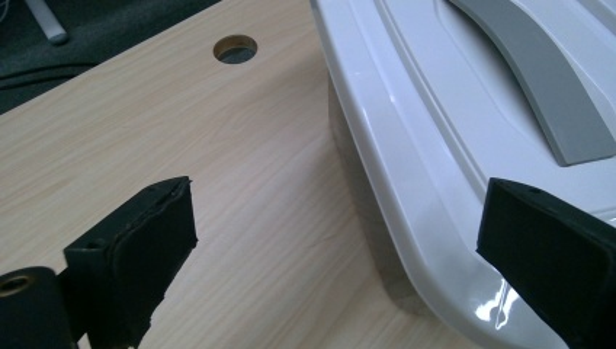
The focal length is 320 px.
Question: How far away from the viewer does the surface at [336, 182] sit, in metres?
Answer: 0.272 m.

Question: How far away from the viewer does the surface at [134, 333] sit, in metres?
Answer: 0.065 m.

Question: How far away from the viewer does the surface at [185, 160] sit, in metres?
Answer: 0.281 m.

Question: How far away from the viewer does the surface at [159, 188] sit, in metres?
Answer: 0.083 m.

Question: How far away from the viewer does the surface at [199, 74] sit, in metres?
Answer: 0.333 m.

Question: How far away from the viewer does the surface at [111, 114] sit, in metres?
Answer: 0.307 m.

